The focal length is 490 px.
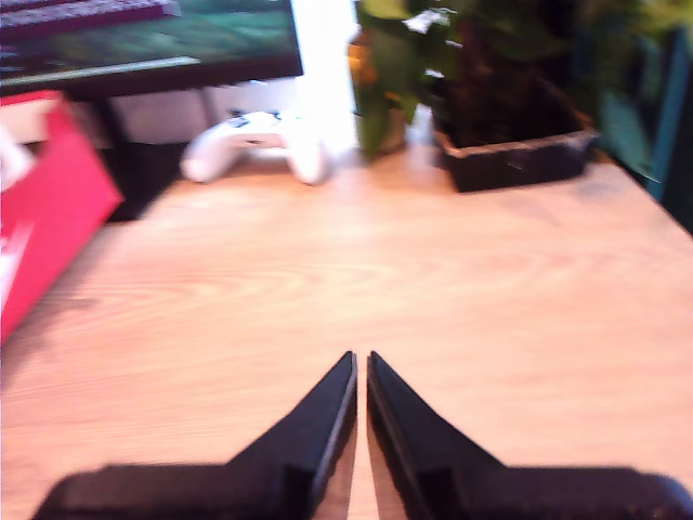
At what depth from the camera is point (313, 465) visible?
0.08m

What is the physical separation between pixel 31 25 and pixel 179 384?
347mm

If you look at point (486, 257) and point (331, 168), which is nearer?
point (486, 257)

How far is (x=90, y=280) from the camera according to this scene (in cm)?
41.2

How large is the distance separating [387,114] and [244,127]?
0.507 feet

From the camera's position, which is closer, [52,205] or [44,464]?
[44,464]

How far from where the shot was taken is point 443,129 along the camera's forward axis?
0.48 meters

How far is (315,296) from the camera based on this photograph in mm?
355

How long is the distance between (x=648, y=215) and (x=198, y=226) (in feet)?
1.24

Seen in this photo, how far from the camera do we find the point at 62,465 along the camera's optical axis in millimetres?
267

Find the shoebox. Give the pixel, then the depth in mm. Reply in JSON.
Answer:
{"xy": [48, 207], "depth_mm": 399}

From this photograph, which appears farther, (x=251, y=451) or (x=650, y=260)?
(x=650, y=260)

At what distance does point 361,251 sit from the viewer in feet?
1.29

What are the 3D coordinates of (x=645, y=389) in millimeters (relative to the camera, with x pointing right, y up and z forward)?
(152, -67, 257)

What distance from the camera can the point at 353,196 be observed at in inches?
18.42

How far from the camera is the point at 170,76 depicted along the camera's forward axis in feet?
1.42

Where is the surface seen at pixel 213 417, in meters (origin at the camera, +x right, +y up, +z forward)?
(-0.079, -0.089, 0.280)

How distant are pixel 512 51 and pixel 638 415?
0.29m
